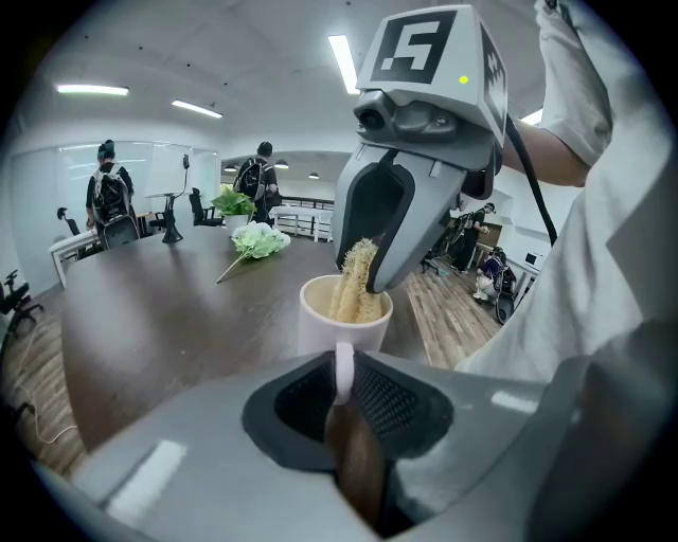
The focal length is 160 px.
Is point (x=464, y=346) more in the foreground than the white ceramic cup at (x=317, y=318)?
Nope
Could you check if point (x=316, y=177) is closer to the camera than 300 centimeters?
Nope
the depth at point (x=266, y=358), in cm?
16.0 centimeters
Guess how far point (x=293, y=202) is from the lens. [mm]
3562 millimeters
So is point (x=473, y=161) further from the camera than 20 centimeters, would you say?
Nope
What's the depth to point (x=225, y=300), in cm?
23.9 centimeters
